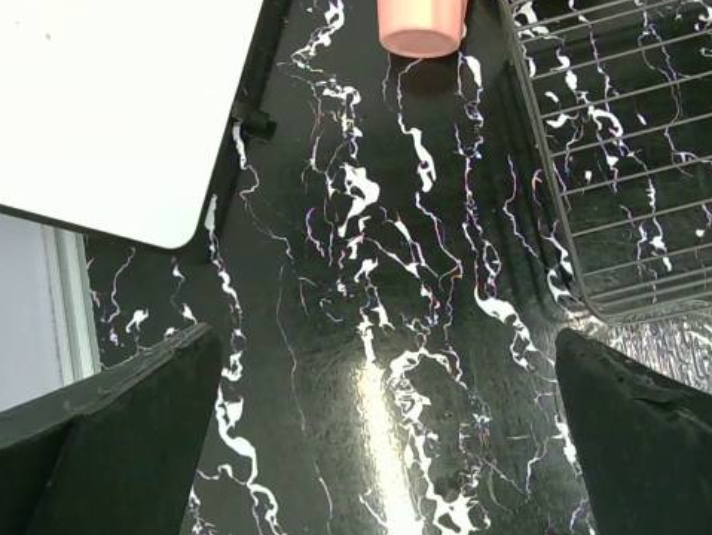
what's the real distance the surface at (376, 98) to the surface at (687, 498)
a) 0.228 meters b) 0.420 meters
b)

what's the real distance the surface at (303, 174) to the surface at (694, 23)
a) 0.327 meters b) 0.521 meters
a)

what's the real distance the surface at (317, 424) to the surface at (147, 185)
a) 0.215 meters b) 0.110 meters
a)

